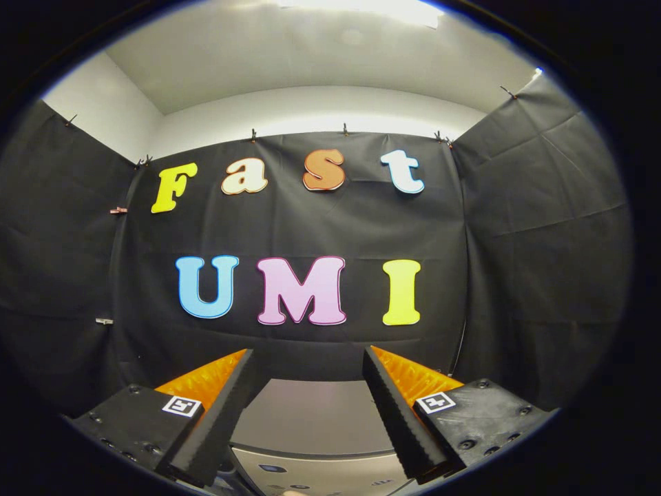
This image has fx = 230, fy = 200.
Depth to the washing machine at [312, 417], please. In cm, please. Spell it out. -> thirty-three centimetres
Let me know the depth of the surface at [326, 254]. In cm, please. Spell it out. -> ninety-seven centimetres
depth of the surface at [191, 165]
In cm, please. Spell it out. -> one hundred six centimetres
